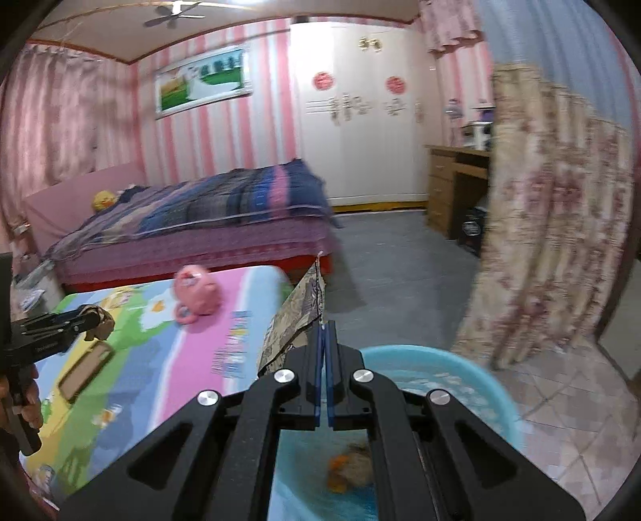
The colourful mat seen at (168, 361) and the spot at (426, 168) differ in depth, and the closer of them is the colourful mat seen at (168, 361).
Comparing the printed wrapper seen at (295, 321) with the blue basket seen at (473, 373), the nearer to the camera is the printed wrapper.
From where the picture was taken, the spot at (404, 321) is about 1.06 m away.
From where the picture was taken, the spot at (418, 104) is about 2.09 m away.
Between the spot at (498, 259) and the spot at (271, 114), the nearer to the camera turns out to be the spot at (498, 259).
The distance of the printed wrapper seen at (295, 321) from the spot at (404, 321) is about 1.02 m.
The vector from the colourful mat seen at (168, 361) to the blue basket seen at (473, 373) has a length of 0.41 m.
Along the camera's viewing axis, the spot at (325, 91) is 1.99 m out.
